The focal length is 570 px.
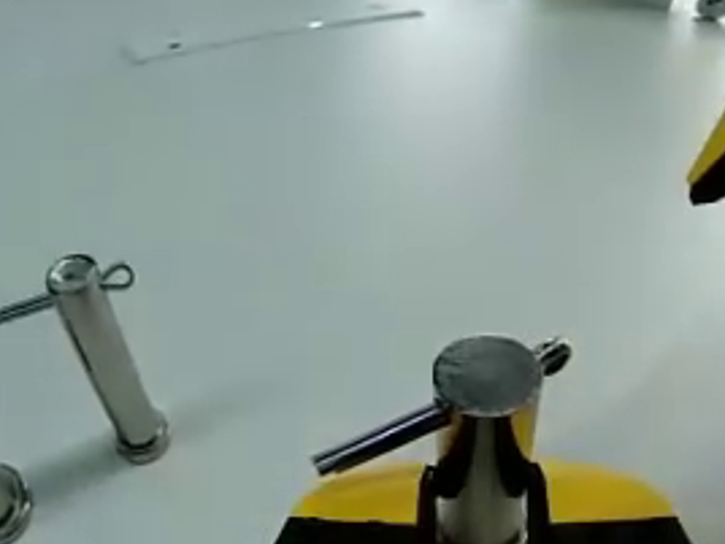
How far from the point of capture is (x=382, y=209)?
0.835ft

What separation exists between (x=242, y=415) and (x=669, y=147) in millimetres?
303

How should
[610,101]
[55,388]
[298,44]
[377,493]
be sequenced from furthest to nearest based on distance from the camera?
[298,44] → [610,101] → [55,388] → [377,493]

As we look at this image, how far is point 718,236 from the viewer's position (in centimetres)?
24.5

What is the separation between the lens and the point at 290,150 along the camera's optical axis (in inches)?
11.68

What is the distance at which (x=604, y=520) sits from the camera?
79mm

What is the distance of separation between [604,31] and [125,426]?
605 mm

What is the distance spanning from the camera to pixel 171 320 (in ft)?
0.646

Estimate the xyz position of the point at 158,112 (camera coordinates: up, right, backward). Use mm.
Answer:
(95, -131, -332)

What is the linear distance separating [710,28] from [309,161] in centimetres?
70.0

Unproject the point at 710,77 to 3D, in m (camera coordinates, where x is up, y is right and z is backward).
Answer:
(0.188, 0.335, -0.459)

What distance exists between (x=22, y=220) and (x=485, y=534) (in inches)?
9.43

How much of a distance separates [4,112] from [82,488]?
30.8cm

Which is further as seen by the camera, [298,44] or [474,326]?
[298,44]

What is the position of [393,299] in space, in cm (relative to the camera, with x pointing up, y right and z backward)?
(-1.0, 1.1, -21.0)

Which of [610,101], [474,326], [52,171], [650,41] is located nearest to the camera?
[474,326]

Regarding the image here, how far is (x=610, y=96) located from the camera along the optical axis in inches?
15.21

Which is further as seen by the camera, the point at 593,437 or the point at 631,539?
the point at 593,437

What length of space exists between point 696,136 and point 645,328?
0.220 m

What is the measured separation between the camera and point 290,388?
0.177 metres

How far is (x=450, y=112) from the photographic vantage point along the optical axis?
1.125 ft

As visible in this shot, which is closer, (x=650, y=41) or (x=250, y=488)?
(x=250, y=488)

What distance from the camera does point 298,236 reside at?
0.238 metres
